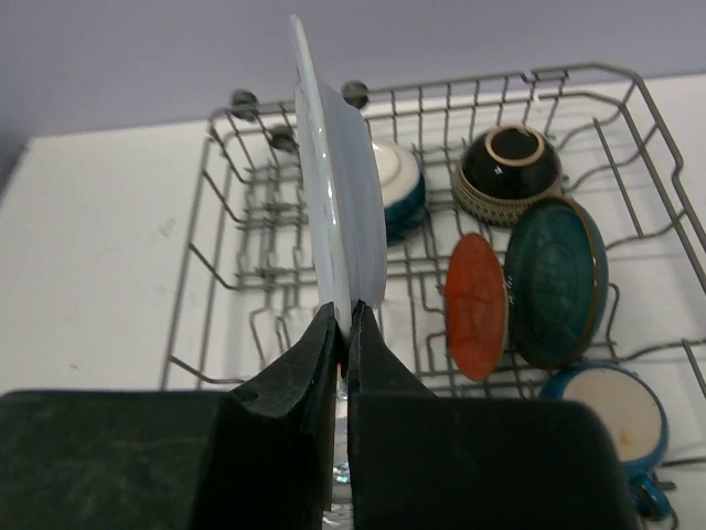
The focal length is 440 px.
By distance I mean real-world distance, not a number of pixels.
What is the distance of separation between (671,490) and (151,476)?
41.6cm

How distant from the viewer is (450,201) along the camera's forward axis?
0.475m

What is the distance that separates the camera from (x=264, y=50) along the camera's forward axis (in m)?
0.501

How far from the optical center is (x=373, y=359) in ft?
0.317

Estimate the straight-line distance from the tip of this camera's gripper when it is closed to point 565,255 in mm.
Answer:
249

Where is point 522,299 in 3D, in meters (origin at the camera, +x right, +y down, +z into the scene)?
(0.146, 0.034, 0.392)

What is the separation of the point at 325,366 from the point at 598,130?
527 millimetres

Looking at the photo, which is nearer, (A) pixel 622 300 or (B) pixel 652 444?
(B) pixel 652 444

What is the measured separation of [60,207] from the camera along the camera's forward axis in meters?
0.548

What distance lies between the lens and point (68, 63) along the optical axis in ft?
1.692

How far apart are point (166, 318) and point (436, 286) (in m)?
0.282

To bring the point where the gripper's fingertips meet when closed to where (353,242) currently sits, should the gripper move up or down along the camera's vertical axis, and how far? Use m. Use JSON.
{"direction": "up", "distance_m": 0.024}

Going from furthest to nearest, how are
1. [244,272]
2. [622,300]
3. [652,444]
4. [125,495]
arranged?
[244,272]
[622,300]
[652,444]
[125,495]

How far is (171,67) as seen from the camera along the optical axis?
1.709ft

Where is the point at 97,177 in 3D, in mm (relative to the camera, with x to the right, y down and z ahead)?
(-348, -113, 566)

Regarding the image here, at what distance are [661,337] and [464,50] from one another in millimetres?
366

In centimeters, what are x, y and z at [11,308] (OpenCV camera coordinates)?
(-39.4, 5.2, 48.2)

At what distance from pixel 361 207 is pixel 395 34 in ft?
1.394

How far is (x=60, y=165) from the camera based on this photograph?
0.586 m

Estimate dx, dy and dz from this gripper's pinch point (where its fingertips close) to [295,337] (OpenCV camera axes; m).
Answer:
(-0.060, 0.054, 0.274)

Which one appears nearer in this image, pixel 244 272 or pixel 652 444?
pixel 652 444

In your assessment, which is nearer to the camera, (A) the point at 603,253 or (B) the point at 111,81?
(A) the point at 603,253

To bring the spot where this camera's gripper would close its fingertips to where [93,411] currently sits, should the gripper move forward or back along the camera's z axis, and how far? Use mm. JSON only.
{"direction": "back", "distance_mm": 116}

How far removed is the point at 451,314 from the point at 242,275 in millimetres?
221

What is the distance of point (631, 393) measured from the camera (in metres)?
0.296

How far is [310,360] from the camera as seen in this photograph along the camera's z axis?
0.096 meters

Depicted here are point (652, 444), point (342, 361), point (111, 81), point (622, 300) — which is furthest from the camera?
point (111, 81)
